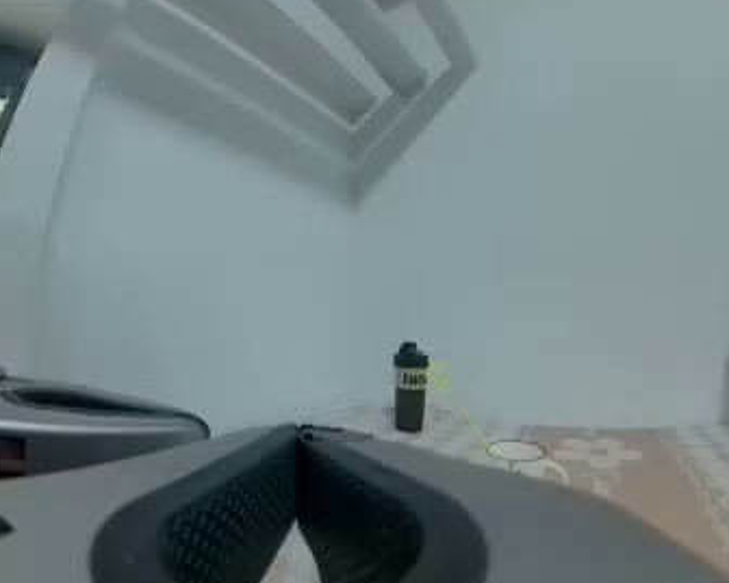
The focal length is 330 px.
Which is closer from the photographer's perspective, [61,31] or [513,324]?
[61,31]

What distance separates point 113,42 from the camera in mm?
487

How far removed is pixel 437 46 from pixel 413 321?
40.77 inches

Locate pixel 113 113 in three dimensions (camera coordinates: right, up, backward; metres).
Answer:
(-0.521, 0.381, -0.506)

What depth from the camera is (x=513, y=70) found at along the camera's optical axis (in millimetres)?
925

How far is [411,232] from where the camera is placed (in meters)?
1.08

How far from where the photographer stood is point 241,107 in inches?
31.75

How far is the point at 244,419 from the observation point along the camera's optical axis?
0.75m

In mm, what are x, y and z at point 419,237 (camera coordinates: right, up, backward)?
(181, 173, -1059)

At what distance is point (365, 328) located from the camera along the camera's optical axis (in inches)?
44.36

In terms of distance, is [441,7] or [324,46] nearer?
[441,7]

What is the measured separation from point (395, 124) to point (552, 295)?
795 mm

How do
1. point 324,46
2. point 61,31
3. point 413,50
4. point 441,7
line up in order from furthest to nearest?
point 413,50 > point 324,46 > point 441,7 > point 61,31

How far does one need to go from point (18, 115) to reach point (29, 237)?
216mm

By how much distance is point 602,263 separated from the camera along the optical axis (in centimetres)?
77.6

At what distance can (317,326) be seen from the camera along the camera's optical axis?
1.00 meters

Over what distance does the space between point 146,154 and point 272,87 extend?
532mm

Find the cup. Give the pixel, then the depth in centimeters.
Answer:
(521,458), 41.8 centimeters
